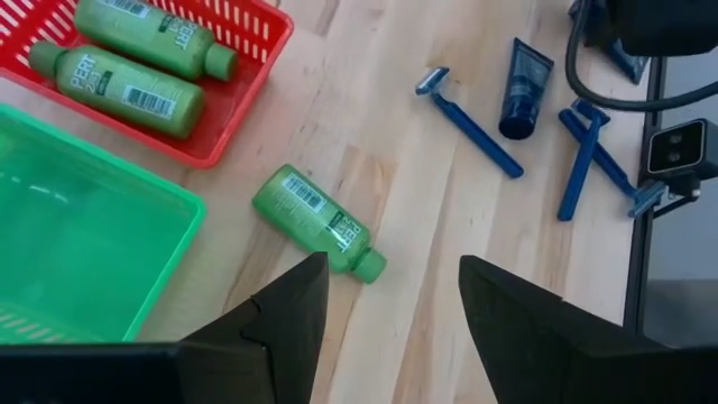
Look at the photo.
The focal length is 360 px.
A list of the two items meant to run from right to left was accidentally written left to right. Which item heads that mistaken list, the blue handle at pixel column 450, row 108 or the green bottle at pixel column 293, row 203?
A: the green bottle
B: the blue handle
A
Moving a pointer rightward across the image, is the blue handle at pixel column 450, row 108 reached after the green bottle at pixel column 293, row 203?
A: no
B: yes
B
